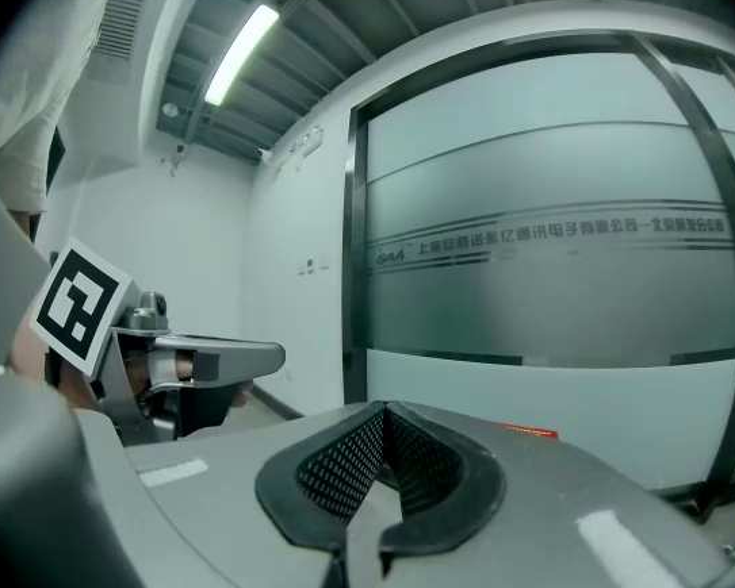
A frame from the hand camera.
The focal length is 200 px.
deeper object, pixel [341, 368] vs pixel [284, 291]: Pixel [284, 291]
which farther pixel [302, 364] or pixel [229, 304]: Pixel [229, 304]
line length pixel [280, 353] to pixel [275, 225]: 2.24 m
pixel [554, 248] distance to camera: 0.61 m
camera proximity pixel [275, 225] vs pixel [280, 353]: Pixel [280, 353]
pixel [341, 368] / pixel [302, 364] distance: 0.47 m
